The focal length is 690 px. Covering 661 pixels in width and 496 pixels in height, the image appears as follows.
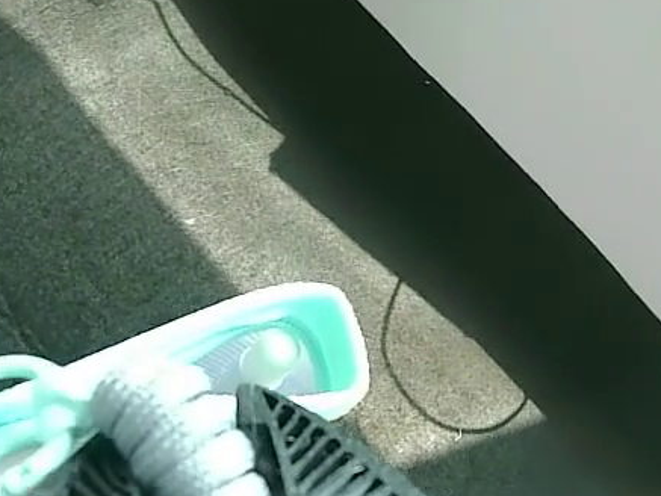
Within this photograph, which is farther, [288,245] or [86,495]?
[288,245]

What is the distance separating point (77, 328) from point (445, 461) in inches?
8.26

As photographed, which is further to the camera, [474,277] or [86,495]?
[474,277]

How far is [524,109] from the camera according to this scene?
0.391 m

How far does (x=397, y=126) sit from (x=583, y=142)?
4.64 inches

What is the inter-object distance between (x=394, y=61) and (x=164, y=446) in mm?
413

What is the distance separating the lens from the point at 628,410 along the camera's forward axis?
0.438m

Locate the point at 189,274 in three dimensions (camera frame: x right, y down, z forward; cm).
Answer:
(-7.6, 1.4, 36.8)

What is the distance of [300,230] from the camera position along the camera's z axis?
15.85 inches

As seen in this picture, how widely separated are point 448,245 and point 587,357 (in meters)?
0.110

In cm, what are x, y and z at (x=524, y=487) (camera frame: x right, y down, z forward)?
(10.8, 13.4, 39.2)

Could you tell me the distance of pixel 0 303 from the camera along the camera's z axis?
0.327m

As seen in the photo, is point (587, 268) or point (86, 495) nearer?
point (86, 495)

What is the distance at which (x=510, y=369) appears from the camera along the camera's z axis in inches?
16.47

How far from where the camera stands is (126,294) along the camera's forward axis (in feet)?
1.154

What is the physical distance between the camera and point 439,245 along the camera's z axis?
43.5cm

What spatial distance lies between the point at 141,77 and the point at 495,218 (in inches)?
9.39

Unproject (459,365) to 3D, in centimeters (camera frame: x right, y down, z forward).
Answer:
(7.4, 6.8, 40.7)

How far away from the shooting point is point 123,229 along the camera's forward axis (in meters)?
0.364

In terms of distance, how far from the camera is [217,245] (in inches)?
14.97

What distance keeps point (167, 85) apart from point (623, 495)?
360 mm
